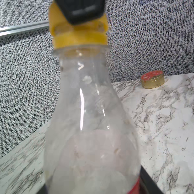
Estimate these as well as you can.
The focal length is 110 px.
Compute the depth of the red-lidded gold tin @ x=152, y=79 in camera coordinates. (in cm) 45.4
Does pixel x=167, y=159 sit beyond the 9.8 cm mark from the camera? yep
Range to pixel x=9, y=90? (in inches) 22.2
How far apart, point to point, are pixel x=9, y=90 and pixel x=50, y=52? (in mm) 303
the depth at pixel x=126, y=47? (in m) 0.620
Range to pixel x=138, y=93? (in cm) 48.3
